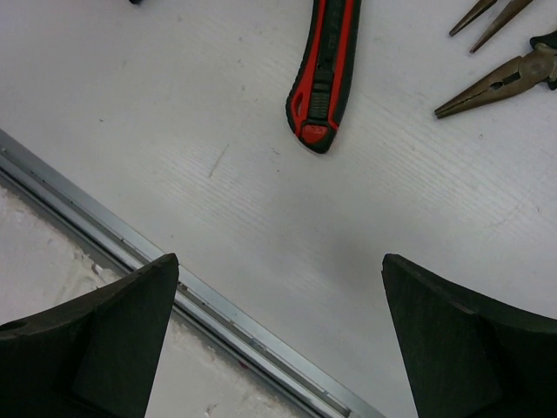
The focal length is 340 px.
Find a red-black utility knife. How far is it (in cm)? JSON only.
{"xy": [318, 97], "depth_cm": 22.5}
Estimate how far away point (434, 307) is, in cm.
9.9
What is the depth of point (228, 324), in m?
0.272
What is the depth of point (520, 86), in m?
0.206
